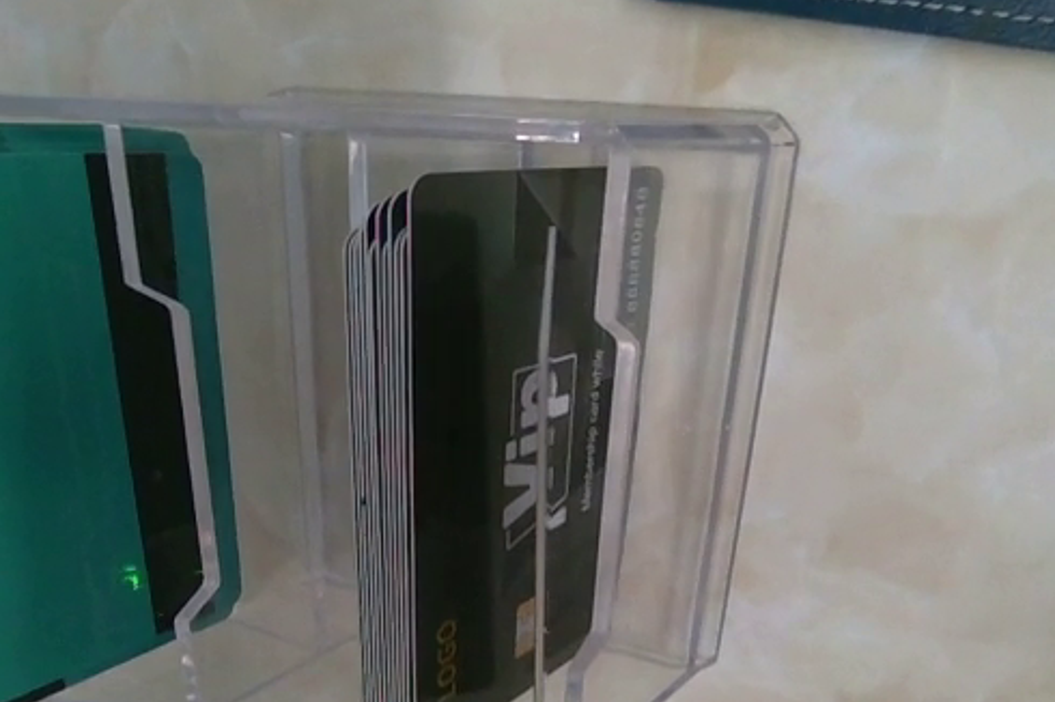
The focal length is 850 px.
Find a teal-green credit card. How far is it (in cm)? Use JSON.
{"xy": [26, 511], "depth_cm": 13.2}
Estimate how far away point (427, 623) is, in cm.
12.6
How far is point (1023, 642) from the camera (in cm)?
15.3
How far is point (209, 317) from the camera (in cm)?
14.7
